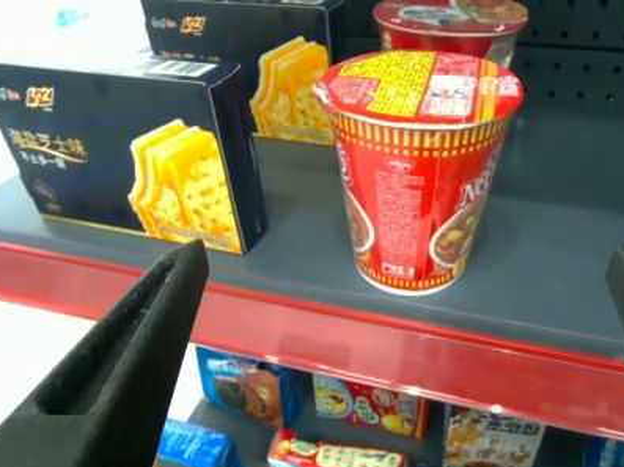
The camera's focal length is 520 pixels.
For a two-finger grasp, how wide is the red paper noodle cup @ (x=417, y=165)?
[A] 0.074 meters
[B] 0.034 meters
A
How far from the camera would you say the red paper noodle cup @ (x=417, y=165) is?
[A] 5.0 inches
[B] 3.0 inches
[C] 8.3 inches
C
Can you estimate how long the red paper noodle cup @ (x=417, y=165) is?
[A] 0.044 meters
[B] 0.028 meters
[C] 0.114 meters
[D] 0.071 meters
C
